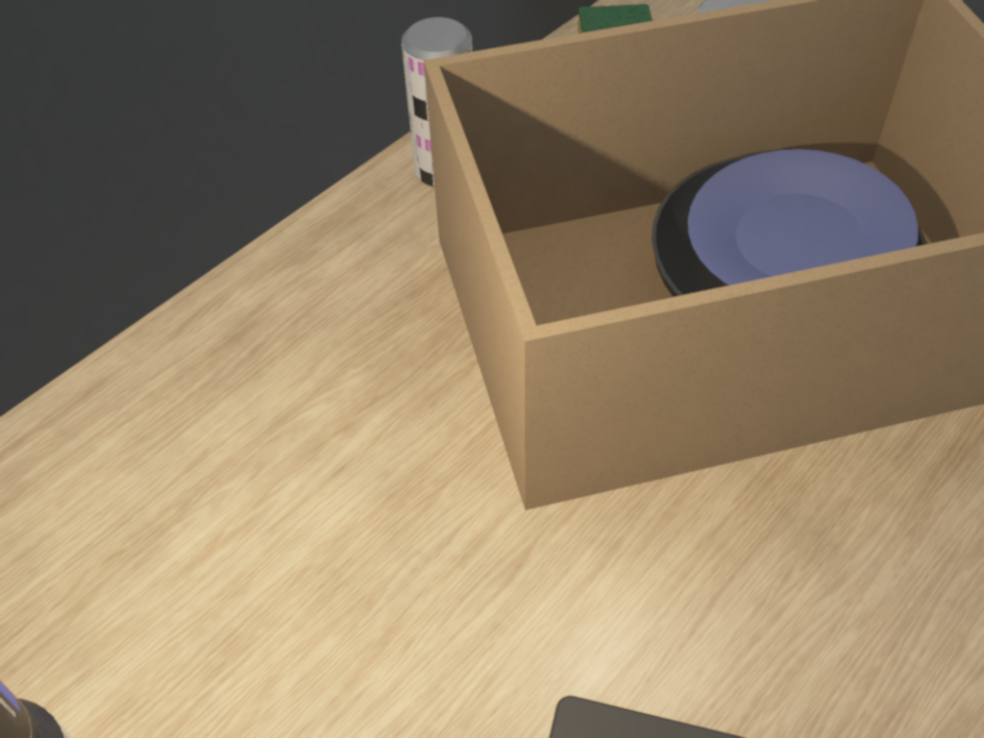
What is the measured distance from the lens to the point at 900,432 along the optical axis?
737 millimetres

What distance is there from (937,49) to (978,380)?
248 mm

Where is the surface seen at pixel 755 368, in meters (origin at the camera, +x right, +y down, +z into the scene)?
(0.158, 0.000, 0.647)

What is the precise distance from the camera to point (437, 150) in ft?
2.49

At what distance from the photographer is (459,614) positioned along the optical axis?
0.66 metres

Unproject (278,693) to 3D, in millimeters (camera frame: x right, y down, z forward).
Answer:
(-125, 189, 632)

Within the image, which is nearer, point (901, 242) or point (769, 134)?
point (901, 242)

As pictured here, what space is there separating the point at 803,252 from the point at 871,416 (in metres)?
0.14

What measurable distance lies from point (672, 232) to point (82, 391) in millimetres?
449

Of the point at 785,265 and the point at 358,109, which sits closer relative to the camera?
the point at 785,265

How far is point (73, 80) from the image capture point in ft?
7.21

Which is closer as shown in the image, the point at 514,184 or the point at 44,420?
the point at 44,420

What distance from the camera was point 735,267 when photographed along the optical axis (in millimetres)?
775

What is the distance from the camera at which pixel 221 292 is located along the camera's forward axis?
32.90 inches

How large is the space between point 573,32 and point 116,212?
117.5cm

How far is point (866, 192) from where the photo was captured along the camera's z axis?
805 millimetres

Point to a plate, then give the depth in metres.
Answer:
(797, 215), 0.810 metres

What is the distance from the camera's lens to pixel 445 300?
82.5 cm
